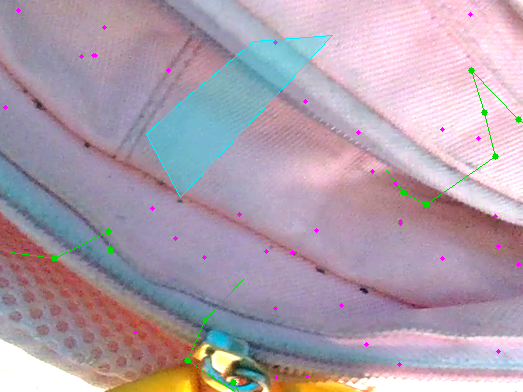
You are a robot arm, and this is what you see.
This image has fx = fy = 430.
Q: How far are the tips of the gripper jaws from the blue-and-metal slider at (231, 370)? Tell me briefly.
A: The fingertips are 0.6 in from the blue-and-metal slider at (231, 370).
